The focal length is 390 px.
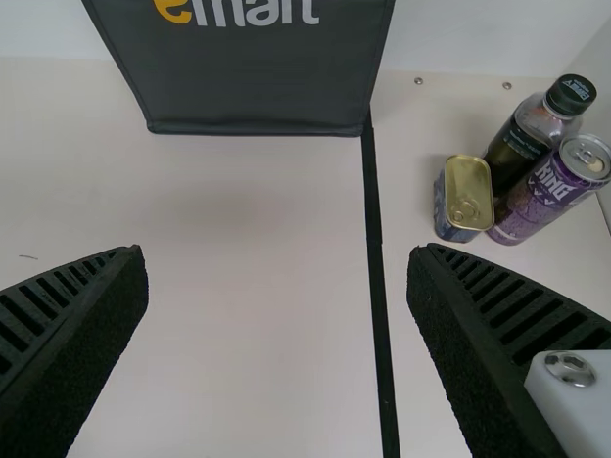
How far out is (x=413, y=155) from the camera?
530 mm

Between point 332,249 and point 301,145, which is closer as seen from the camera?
point 332,249

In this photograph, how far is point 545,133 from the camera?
0.398 metres

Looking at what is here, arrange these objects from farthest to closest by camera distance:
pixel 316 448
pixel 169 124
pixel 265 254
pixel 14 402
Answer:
pixel 169 124 > pixel 265 254 > pixel 316 448 > pixel 14 402

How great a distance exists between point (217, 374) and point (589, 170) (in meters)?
0.410

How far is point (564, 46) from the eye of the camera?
0.555 m

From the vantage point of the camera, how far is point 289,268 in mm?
451

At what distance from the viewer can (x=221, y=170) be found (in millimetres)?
504

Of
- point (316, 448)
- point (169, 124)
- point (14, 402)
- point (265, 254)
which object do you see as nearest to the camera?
point (14, 402)

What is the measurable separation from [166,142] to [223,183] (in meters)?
0.103

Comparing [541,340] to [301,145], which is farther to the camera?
[301,145]

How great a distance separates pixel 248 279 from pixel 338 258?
0.108 meters

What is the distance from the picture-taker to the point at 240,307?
16.88 inches

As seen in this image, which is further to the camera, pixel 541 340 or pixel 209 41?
pixel 209 41

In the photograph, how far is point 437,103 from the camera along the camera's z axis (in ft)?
1.878

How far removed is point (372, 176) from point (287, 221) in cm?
13.2

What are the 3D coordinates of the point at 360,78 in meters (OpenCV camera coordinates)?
(0.063, -0.172, 0.440)

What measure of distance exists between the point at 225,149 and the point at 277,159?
0.072m

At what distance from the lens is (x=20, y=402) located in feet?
0.201

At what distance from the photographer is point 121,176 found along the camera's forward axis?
0.493 m

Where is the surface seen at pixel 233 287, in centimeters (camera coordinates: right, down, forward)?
(-8.2, 6.6, 43.8)

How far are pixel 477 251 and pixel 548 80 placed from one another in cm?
34.1

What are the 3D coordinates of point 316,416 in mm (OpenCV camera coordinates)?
(11, 189, 385)
